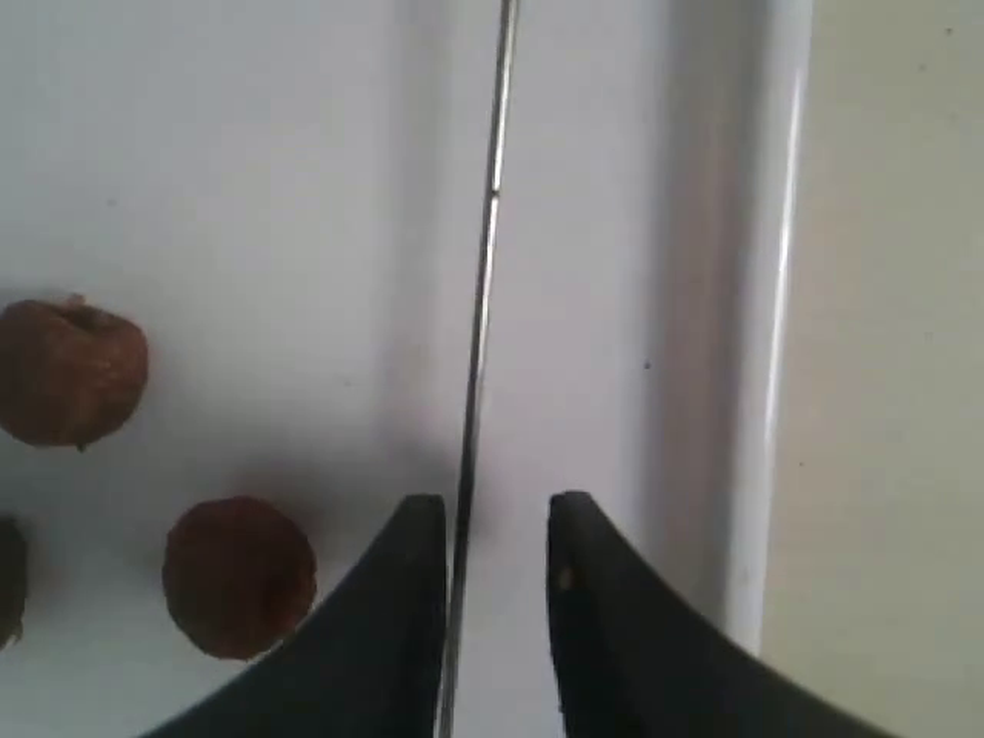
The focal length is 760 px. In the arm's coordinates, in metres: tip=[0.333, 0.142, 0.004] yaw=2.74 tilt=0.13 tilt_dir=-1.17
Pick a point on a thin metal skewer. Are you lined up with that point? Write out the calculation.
Thin metal skewer: pixel (508, 53)
Going straight down, the gripper lands at: (506, 495)
Offset right in the picture ~ -0.003 m
Offset up in the picture ~ 0.077 m
Picture right, in the arm's axes = (cos(yaw), sin(yaw)) = (cos(2.74), sin(2.74)) = (-0.920, 0.391)
Picture up, in the arm's axes = (-sin(yaw), cos(yaw)) = (-0.391, -0.920)
Move = offset right * picture right + offset up * picture up = -0.003 * (-0.920, 0.391) + 0.077 * (-0.391, -0.920) = (-0.027, -0.072) m
Goal = tip + move = (0.333, 0.142) + (-0.027, -0.072) = (0.306, 0.070) m
Distance to move = sqrt((-0.027)**2 + (-0.072)**2) = 0.077 m
Lined up (within 0.02 m)? 0.077 >= 0.02, so no
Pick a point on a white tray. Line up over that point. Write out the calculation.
White tray: pixel (248, 176)
Going straight down, the gripper lands at: (506, 495)
Offset right in the picture ~ -0.047 m
Offset up in the picture ~ 0.056 m
Picture right, in the arm's axes = (cos(yaw), sin(yaw)) = (cos(2.74), sin(2.74)) = (-0.920, 0.391)
Picture up, in the arm's axes = (-sin(yaw), cos(yaw)) = (-0.391, -0.920)
Move = offset right * picture right + offset up * picture up = -0.047 * (-0.920, 0.391) + 0.056 * (-0.391, -0.920) = (0.021, -0.070) m
Goal = tip + move = (0.333, 0.142) + (0.021, -0.070) = (0.354, 0.072) m
Distance to move = sqrt(0.021**2 + (-0.070)**2) = 0.073 m
Lined up to begin with (within 0.02 m)? 0.073 >= 0.02, so no
